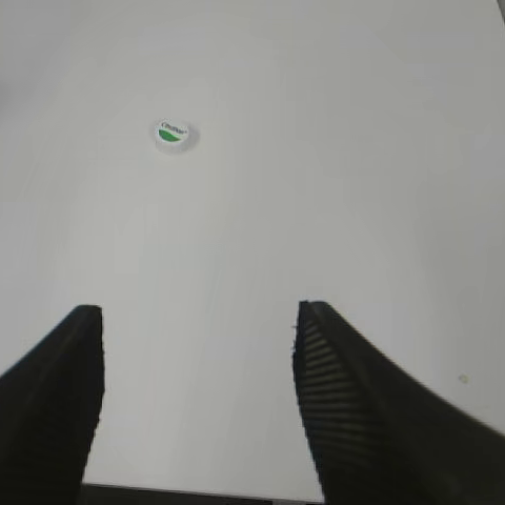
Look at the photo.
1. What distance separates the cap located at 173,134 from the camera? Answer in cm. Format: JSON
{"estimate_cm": 45.3}
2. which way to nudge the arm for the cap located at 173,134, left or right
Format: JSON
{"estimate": "left"}
